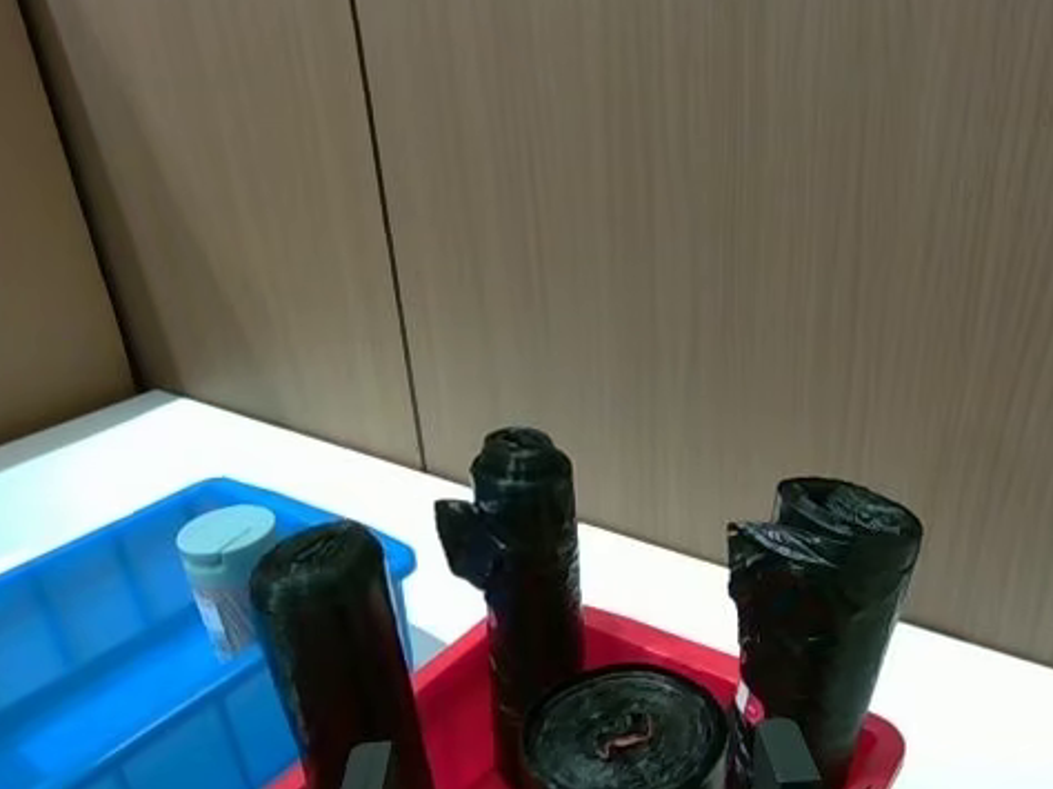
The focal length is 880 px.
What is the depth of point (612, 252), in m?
0.493
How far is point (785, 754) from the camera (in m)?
0.148
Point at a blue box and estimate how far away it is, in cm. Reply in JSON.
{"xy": [54, 732], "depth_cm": 43.5}
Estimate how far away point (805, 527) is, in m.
0.263
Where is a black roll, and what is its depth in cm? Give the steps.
Location: (321, 592)
Opposite edges: (301, 751), (418, 726)
Size in the image = √((418 − 301)² + (751 − 726)²) = 120 px
Physical size ≈ 3.7 cm
Depth = focal length × physical size / size in the image = 880 × 3.7 / 120 = 27.1 cm
